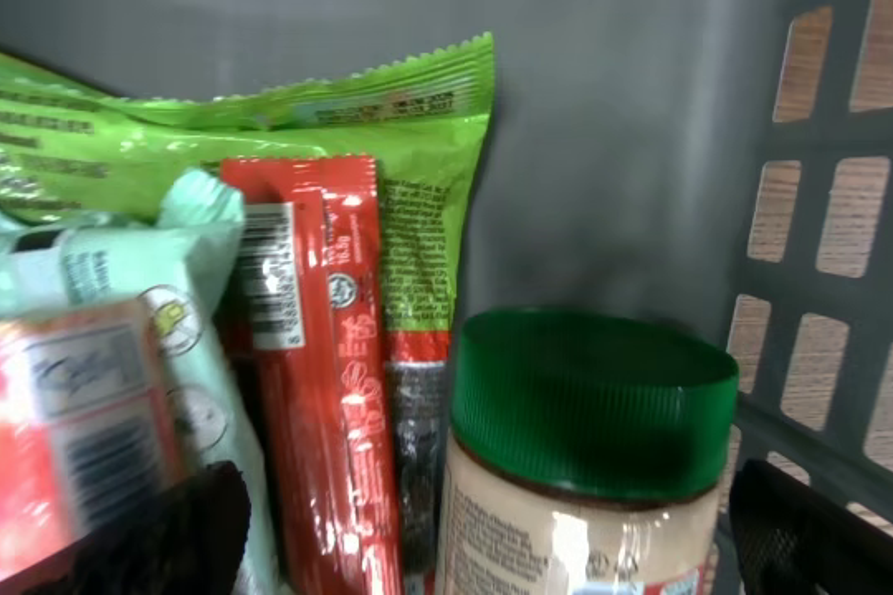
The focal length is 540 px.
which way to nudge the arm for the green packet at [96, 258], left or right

Left.

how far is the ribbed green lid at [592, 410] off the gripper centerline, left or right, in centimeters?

Right by 2.0 cm.

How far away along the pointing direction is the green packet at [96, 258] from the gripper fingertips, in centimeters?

Around 2.0 cm.

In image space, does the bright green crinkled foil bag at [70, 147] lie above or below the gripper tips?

Above.

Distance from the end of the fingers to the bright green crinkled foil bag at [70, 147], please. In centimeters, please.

Around 11.7 cm.

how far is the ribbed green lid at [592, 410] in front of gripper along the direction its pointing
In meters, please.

Around 0.012 m.

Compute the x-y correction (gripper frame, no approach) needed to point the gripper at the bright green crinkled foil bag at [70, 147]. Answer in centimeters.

Left by 9.3 cm, up by 5.0 cm.

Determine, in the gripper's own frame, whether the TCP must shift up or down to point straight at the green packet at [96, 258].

Up.

